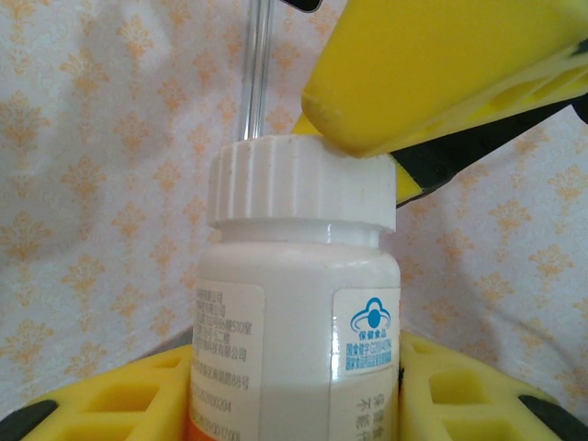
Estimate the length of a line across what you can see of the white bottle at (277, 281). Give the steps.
Real size: about 4.0 cm
Endpoints: (197, 279), (400, 285)
Apparent size = sqrt((400 - 197)^2 + (285 - 279)^2) = 203 px
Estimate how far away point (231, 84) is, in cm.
67.7
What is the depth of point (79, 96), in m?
0.418
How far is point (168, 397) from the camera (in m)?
0.064
